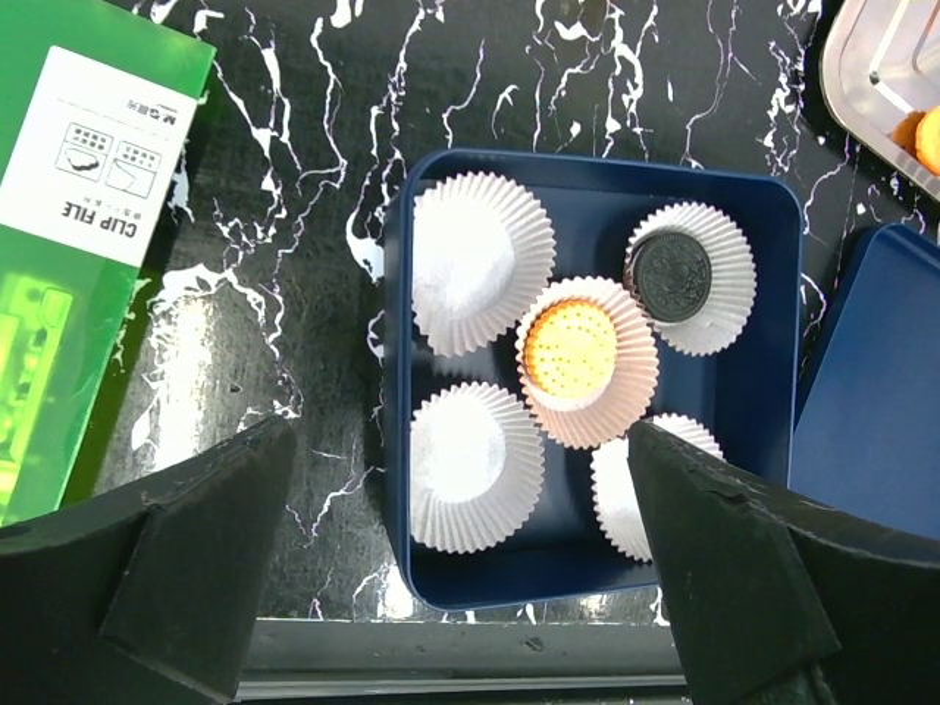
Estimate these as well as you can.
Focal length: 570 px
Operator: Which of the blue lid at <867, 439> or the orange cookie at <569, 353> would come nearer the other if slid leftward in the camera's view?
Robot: the blue lid
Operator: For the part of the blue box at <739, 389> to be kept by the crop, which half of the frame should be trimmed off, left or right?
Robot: left
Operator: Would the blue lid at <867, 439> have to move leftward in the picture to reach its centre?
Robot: yes
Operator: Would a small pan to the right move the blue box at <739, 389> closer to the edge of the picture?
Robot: no
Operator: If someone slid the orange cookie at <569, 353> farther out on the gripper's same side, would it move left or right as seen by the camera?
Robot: right
